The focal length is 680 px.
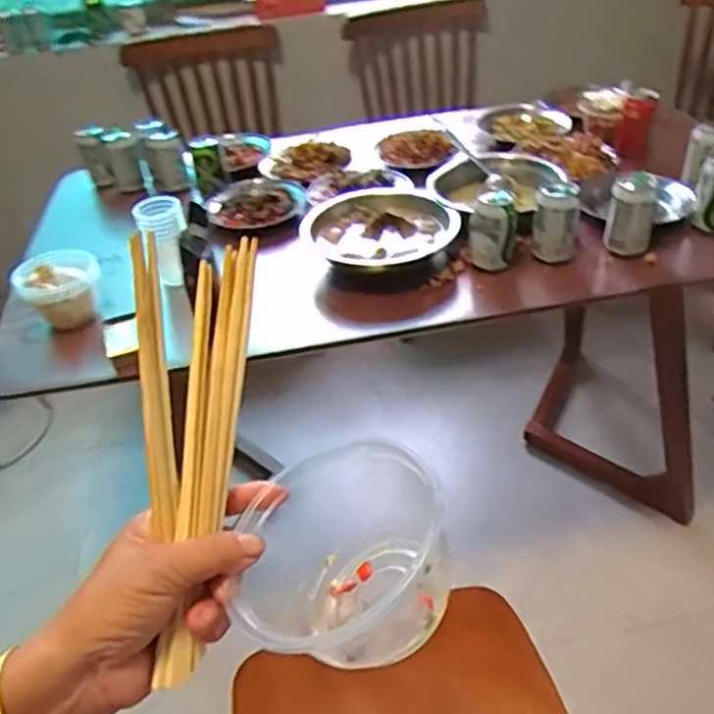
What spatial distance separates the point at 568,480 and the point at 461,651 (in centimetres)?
88.9

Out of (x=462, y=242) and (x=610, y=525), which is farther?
(x=610, y=525)

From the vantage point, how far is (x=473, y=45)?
214.5 cm

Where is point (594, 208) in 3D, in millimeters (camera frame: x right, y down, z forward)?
(428, -267, 1216)

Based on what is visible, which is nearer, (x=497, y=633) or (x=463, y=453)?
(x=497, y=633)

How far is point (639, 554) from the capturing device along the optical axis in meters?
1.501

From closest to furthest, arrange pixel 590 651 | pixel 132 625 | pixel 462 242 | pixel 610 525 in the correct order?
1. pixel 132 625
2. pixel 462 242
3. pixel 590 651
4. pixel 610 525

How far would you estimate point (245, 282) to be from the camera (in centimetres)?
38.3

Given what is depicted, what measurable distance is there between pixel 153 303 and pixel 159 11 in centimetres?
190.7

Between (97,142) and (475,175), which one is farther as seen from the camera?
(97,142)

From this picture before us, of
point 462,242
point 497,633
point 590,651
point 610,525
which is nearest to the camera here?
point 497,633

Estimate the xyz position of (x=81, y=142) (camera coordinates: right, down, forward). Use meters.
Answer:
(-0.550, -0.428, 1.351)

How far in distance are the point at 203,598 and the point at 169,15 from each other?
2.037m

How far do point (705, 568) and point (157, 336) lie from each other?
1.485 meters

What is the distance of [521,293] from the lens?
105.7 cm

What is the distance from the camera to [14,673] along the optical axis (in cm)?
30.1

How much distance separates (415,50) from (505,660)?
1.810 meters

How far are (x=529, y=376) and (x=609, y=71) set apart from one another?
1.181 metres

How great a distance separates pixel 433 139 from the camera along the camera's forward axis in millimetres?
1417

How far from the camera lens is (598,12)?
88.73 inches

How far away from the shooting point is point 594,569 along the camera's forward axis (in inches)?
57.98

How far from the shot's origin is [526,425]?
5.959 feet

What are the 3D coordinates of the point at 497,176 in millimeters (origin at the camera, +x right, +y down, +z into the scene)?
(249, -320, 1196)
